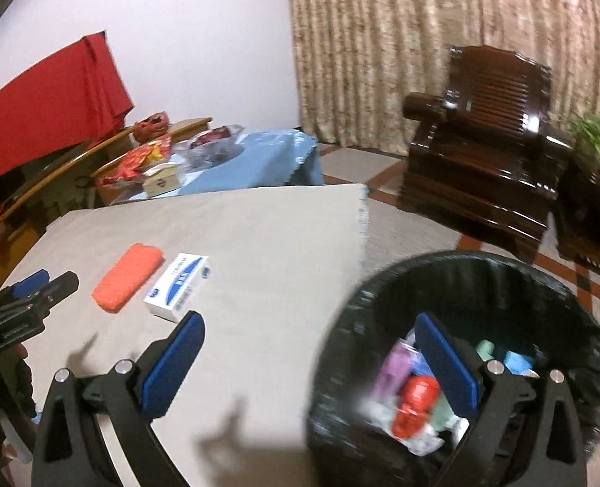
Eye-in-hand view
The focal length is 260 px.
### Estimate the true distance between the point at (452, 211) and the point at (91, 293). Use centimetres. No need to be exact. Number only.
136

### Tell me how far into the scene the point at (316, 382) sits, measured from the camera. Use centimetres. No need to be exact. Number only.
19

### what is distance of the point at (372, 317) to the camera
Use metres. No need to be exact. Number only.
0.25

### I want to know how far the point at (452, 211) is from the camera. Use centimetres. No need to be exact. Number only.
107

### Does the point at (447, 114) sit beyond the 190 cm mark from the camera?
No

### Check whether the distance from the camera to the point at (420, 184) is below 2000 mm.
Yes

